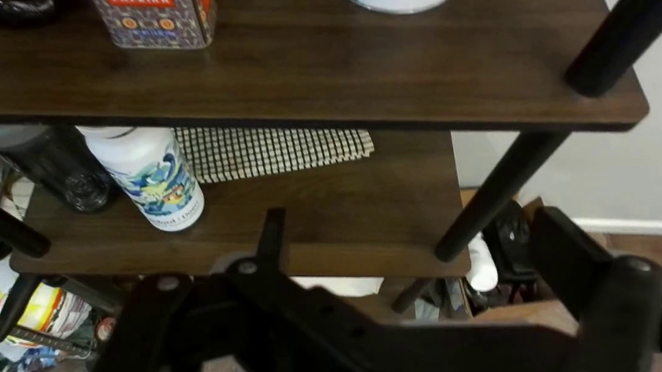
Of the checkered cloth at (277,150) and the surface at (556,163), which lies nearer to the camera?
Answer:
Between the surface at (556,163) and the checkered cloth at (277,150), the nearer to the camera turns out to be the checkered cloth at (277,150).
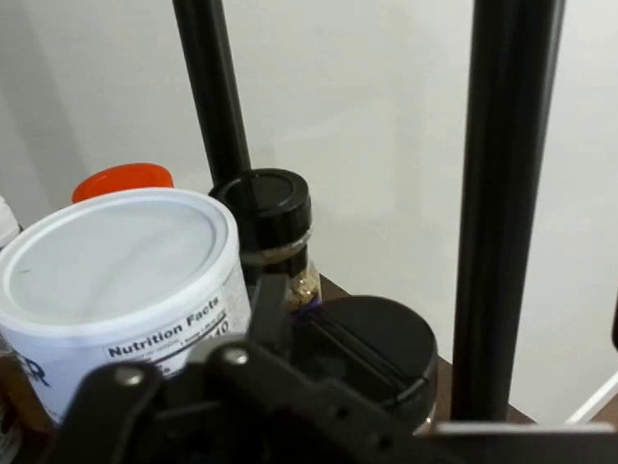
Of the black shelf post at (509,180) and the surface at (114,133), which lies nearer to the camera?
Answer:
Between the surface at (114,133) and the black shelf post at (509,180), the nearer to the camera turns out to be the black shelf post at (509,180).
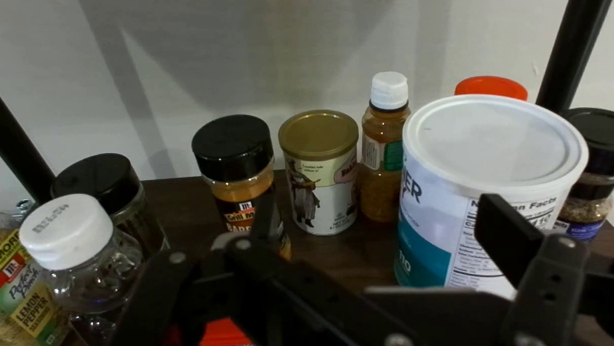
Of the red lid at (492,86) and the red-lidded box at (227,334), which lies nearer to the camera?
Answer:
Between the red-lidded box at (227,334) and the red lid at (492,86), the nearer to the camera turns out to be the red-lidded box.
